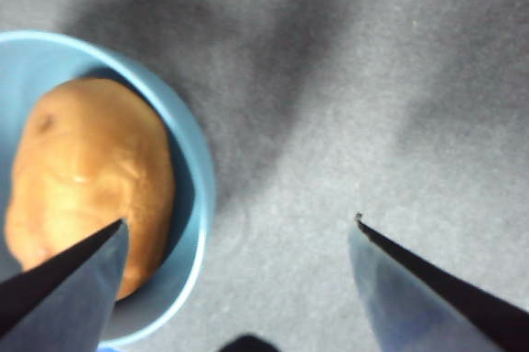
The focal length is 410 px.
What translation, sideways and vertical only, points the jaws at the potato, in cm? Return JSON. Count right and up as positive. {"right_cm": -5.2, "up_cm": 1.6}
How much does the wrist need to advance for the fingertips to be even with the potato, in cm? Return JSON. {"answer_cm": 1.6}
